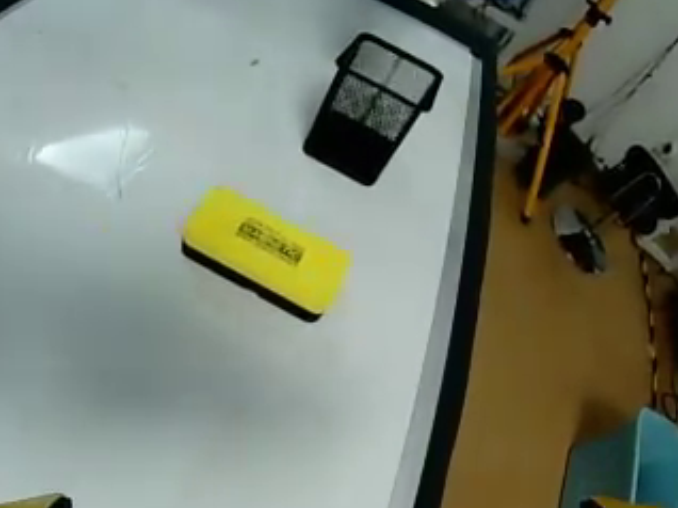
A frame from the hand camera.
Which way should the camera pan to push the yellow eraser out of the frame as quickly as possible: left or right?
=> right
If air were blown at the yellow eraser from the outside inward toward the photo's middle, which way would the yellow eraser be pushed, right or left?
=> right
